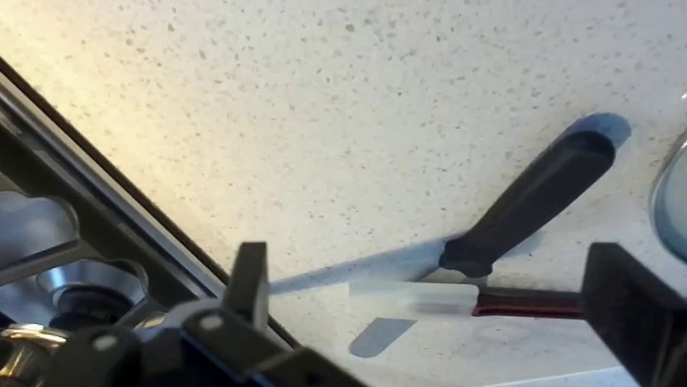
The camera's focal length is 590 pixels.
Range to the spot at (235, 182)? (in millimetres) Reply in plain English.

The distance between the camera and the spot at (235, 182) comes out to 358 millimetres.

Range to the spot at (512, 141)? (in millimetres) Reply in plain English.

The distance between the lens and the spot at (512, 141) is 321 millimetres.

camera to the pale counter near (316, 72) distance pls
(in millimetres) Reply in plain English.

Measured from the camera, the pale counter near (316, 72) is 298 millimetres away.

Tell me the distance from the viewpoint to the black handle near (528, 200). (in millimetres) Reply in plain English.

Looking through the camera, the black handle near (528, 200) is about 326 millimetres away.

Does the spot at (397, 40) lie beyond 660 millimetres of the camera?

no

Which is farther away in this picture, the spot at (155, 349) or the spot at (309, 244)? Reply in plain English.

Of the spot at (155, 349) and the spot at (309, 244), the one farther from the camera is the spot at (309, 244).

